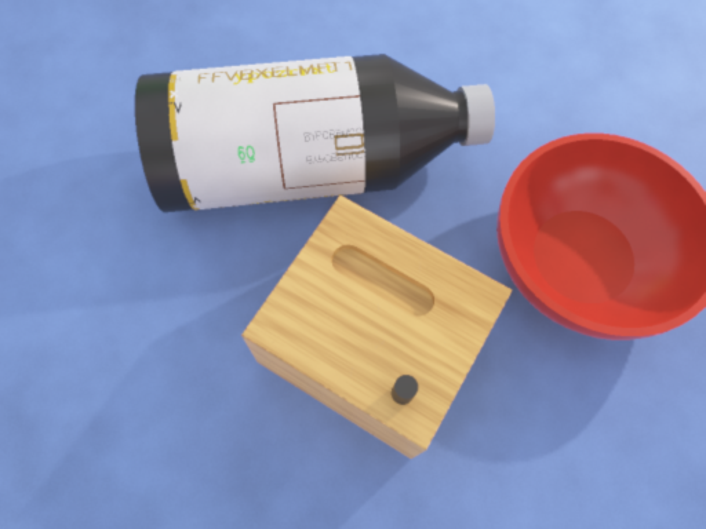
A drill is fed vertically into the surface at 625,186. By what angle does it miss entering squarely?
49°
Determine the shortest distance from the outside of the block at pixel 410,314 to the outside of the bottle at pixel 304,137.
1.4 cm
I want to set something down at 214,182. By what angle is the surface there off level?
70°
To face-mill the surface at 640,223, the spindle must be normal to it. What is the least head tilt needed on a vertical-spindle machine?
38°
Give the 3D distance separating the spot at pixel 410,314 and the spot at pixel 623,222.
14.4 cm
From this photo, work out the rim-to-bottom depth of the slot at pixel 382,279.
0.5 cm
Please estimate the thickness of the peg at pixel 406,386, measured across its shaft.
0.9 cm
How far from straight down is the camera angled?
22°
